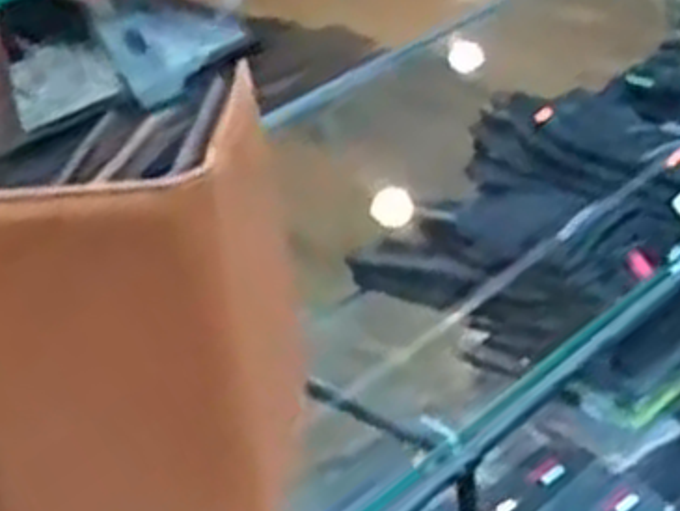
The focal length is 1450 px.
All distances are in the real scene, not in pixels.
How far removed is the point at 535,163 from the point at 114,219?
2.210 feet

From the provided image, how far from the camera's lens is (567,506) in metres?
1.116

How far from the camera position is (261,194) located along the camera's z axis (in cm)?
60.7

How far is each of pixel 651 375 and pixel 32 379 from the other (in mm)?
663

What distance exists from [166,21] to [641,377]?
1786 mm

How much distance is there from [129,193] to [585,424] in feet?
2.355

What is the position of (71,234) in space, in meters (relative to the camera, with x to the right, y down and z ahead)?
(-0.093, -0.008, 0.522)

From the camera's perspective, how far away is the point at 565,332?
1074 millimetres

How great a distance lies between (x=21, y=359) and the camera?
562 millimetres

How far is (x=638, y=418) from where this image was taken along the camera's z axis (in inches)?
44.80

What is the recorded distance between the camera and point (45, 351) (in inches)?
22.15

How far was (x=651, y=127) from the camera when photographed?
46.15 inches

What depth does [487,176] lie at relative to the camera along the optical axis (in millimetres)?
1193

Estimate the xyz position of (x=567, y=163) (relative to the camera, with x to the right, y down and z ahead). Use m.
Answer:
(0.176, -0.071, 1.118)

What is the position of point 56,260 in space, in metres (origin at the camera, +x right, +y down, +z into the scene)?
(-0.099, 0.001, 0.531)

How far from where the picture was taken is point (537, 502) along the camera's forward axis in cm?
111.1
